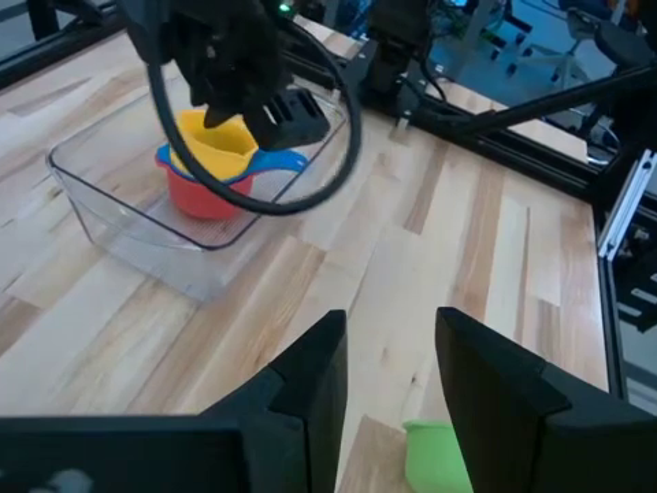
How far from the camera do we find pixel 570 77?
2.645 metres

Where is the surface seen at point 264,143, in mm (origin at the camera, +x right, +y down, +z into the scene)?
(-41, -68, 294)

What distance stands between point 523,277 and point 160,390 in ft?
1.351

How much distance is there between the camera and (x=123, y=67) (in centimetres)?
58.8

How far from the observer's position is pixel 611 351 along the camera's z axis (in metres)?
0.477

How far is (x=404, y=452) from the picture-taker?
1.176 feet

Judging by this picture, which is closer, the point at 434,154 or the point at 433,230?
the point at 433,230

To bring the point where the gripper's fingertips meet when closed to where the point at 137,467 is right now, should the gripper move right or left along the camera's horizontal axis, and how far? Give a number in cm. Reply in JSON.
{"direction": "left", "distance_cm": 3.1}

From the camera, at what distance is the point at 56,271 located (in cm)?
38.5

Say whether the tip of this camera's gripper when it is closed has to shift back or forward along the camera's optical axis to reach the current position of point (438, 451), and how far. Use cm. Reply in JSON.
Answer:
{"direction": "forward", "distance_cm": 20.4}

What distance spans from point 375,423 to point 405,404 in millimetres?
34

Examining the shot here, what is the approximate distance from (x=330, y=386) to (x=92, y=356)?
1.102 ft

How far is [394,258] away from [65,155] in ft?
1.190

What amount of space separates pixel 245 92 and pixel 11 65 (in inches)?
14.91

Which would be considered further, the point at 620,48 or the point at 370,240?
the point at 620,48

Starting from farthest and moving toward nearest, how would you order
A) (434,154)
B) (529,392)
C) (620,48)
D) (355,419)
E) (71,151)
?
(620,48)
(434,154)
(71,151)
(355,419)
(529,392)

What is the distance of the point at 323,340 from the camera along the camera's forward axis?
86mm

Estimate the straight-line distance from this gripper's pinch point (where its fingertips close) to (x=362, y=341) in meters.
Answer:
0.315

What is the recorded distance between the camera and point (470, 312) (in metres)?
0.468

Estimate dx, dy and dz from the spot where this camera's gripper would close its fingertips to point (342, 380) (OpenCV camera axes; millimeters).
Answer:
(-13, 8, -17)

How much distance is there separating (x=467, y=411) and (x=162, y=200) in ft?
1.422

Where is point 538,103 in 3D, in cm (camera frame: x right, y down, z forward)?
(30.5, -20.8, 62.7)

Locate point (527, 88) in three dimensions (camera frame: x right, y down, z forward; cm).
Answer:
(115.7, -91.7, 251.2)

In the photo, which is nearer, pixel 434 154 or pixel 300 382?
pixel 300 382

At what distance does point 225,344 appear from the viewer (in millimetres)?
382

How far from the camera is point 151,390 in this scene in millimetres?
344

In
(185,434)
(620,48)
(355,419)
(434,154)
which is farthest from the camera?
(620,48)
